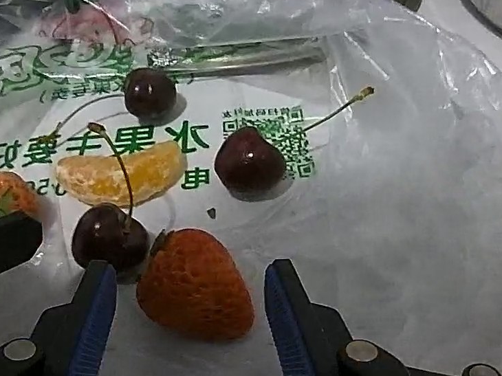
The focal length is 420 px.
> Cutting the print down the middle and keeping only the left piece, would you still have most of the cherry at (147,89)? Answer in JSON.
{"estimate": "yes"}
> In a left-to-right mirrored copy of this picture, which half holds the cherry at (147,89): right or left? Answer in JSON.
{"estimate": "right"}
